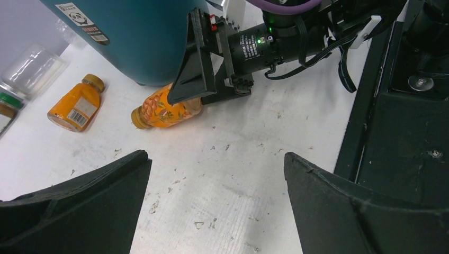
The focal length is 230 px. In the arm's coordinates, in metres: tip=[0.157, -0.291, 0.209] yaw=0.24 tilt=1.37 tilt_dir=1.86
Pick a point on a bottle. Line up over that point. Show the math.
Bottle: pixel (72, 113)
Going straight down, the gripper lands at: (254, 205)
Offset right in the image ≈ -0.327 m
Offset up in the image ≈ 0.170 m
Image right, in the arm's axes = (cos(yaw), sin(yaw)) = (cos(0.24), sin(0.24)) = (0.971, 0.238)
Image up, in the arm's axes = (-sin(yaw), cos(yaw)) = (-0.238, 0.971)
Move = offset right × image right + offset up × image up = -0.327 × (0.971, 0.238) + 0.170 × (-0.238, 0.971) = (-0.358, 0.087) m
Goal = tip + move = (0.157, -0.291) + (-0.358, 0.087) = (-0.201, -0.204) m
Distance to move = √((-0.358)² + 0.087²) = 0.368 m
Lined up to begin with (within 0.02 m)? 0.368 ≥ 0.02, so no
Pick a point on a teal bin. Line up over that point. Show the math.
Teal bin: pixel (134, 29)
Going straight down, the gripper lands at: (254, 205)
Offset right in the image ≈ -0.128 m
Offset up in the image ≈ 0.205 m
Image right, in the arm's axes = (cos(yaw), sin(yaw)) = (cos(0.24), sin(0.24)) = (0.971, 0.238)
Image up, in the arm's axes = (-sin(yaw), cos(yaw)) = (-0.238, 0.971)
Move = offset right × image right + offset up × image up = -0.128 × (0.971, 0.238) + 0.205 × (-0.238, 0.971) = (-0.173, 0.169) m
Goal = tip + move = (0.157, -0.291) + (-0.173, 0.169) = (-0.016, -0.122) m
Distance to move = √((-0.173)² + 0.169²) = 0.242 m
Lined up to begin with (within 0.02 m)? 0.242 ≥ 0.02, so no
